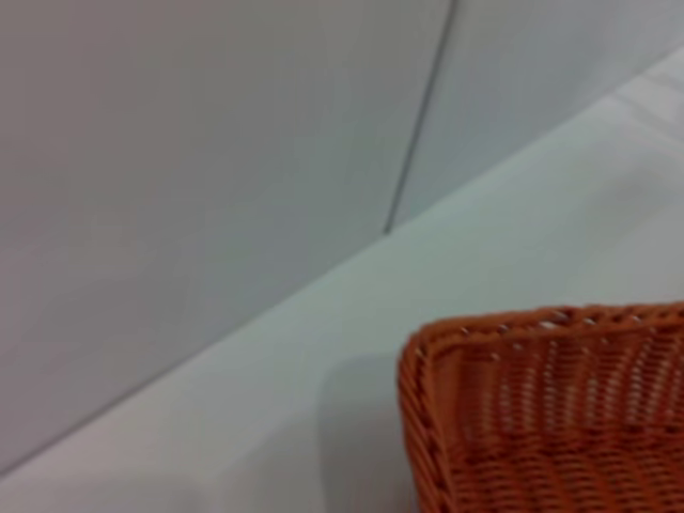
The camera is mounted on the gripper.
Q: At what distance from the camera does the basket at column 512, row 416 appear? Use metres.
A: About 0.382 metres
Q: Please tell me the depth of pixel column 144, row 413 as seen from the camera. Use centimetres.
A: About 37.5 centimetres
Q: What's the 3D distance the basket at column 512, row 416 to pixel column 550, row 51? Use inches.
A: About 10.4 inches
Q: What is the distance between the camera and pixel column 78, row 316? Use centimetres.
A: About 29.2 centimetres
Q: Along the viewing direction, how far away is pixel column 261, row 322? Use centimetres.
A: About 42.2 centimetres
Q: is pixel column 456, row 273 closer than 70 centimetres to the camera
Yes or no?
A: Yes
